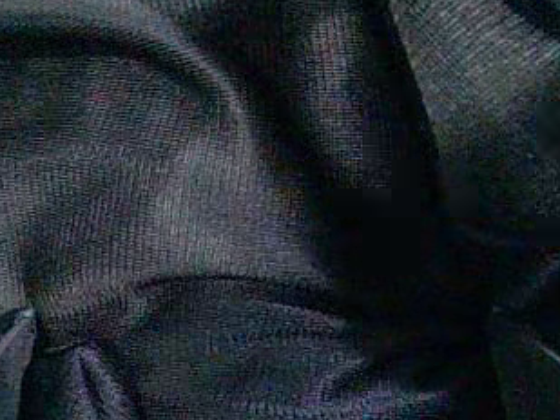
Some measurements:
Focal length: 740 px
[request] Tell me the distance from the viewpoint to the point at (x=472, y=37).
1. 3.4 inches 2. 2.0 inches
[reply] 1
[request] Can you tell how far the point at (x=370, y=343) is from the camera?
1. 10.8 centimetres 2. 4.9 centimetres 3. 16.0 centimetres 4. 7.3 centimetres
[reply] 1
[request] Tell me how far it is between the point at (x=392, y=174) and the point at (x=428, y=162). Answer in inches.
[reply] 0.2 inches
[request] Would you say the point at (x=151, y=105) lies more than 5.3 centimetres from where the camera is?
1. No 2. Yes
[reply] 2
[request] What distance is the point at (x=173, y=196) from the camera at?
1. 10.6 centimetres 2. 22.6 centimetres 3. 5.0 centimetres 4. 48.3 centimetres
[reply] 1
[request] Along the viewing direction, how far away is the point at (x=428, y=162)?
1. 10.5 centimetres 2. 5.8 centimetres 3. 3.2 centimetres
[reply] 1
